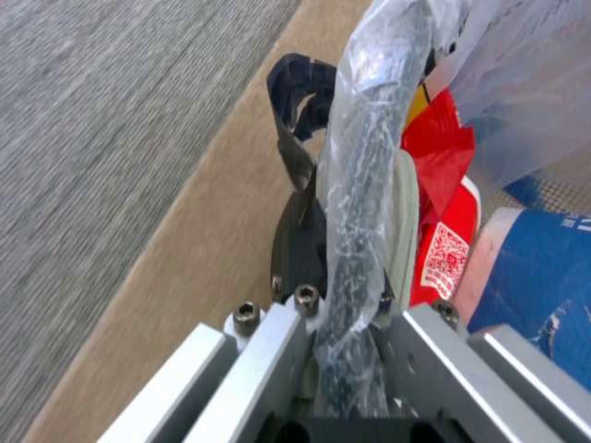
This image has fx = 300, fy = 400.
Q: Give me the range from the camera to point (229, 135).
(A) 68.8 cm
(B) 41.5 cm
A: B
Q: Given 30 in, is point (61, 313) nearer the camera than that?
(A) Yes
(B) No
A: A
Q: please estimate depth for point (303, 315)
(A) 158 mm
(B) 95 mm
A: B
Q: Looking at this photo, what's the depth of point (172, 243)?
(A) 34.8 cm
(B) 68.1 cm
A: A
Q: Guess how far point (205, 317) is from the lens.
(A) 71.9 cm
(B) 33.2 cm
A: B
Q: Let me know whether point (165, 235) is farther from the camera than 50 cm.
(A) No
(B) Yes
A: A
